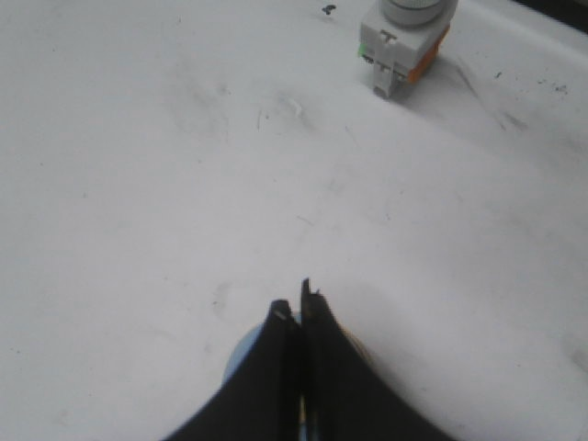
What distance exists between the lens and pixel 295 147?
23.8 cm

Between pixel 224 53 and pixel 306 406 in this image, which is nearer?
pixel 306 406

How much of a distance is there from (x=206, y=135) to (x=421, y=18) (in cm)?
12.0

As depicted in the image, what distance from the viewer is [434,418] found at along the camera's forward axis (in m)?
0.190

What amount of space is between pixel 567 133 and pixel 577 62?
44 millimetres

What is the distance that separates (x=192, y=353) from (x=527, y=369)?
0.479 feet

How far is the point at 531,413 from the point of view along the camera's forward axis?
188 millimetres

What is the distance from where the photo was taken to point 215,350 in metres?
0.206

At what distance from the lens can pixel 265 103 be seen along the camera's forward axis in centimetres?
24.9

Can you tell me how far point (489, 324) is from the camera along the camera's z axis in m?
0.202

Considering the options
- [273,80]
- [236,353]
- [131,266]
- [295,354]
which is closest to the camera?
[295,354]

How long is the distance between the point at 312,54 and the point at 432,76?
6.7 centimetres

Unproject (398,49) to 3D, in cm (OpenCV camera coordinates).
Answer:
(4.8, -7.2, 20.3)

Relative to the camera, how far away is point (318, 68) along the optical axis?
0.834 feet

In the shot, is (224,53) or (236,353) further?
(224,53)

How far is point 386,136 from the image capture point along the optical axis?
0.776 feet

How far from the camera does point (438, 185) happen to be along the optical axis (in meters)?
0.225

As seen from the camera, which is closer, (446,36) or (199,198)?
(199,198)

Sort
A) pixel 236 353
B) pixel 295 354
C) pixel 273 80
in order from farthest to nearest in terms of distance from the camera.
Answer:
1. pixel 273 80
2. pixel 236 353
3. pixel 295 354

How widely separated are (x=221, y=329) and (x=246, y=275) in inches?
1.07

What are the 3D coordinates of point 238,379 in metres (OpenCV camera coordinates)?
(-0.009, 0.029, 0.076)

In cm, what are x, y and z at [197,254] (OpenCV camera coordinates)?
(-4.6, 2.2, 22.2)

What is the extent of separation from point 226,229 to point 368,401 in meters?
0.163
